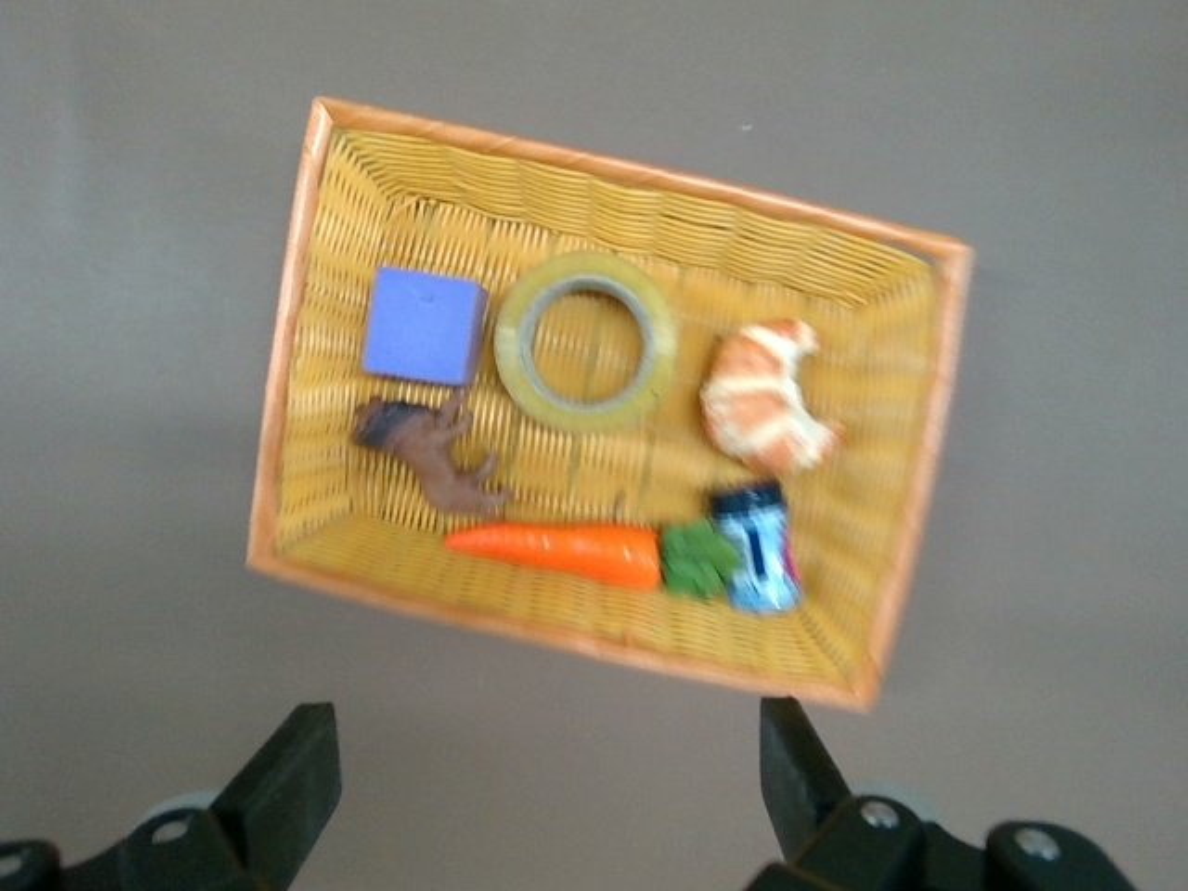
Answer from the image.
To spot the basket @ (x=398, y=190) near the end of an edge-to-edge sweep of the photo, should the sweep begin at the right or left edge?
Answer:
right
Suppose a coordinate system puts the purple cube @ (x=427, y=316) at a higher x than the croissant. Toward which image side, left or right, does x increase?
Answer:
left
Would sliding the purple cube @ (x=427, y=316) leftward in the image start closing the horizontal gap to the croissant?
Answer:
no
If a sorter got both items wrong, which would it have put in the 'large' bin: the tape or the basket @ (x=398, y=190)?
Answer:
the tape
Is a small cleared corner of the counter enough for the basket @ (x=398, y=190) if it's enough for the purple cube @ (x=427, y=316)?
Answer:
no
